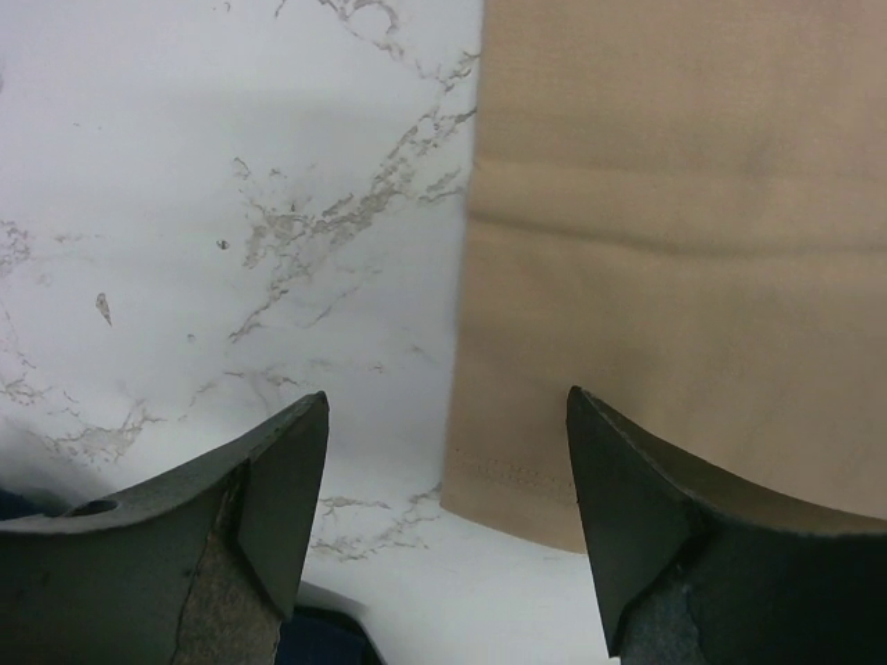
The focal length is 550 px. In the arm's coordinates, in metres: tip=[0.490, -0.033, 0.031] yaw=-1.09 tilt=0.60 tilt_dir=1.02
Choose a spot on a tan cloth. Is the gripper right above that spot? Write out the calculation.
Tan cloth: pixel (675, 248)
Spot straight below the gripper: (463, 378)
Error right in the image ≈ 0.053 m
Error up in the image ≈ 0.042 m
Image right, in the arm's axes = (cos(yaw), sin(yaw)) = (cos(-1.09), sin(-1.09)) = (0.462, -0.887)
Image up, in the arm's axes = (-sin(yaw), cos(yaw)) = (0.887, 0.462)
Move = error right · image right + error up · image up = 0.053 · (0.462, -0.887) + 0.042 · (0.887, 0.462) = (0.062, -0.028) m
New position = tip + move = (0.490, -0.033) + (0.062, -0.028) = (0.552, -0.061) m
Distance to move = √(0.062² + (-0.028)²) = 0.068 m
Lined up (within 0.02 m)? 0.068 ≥ 0.02, so no
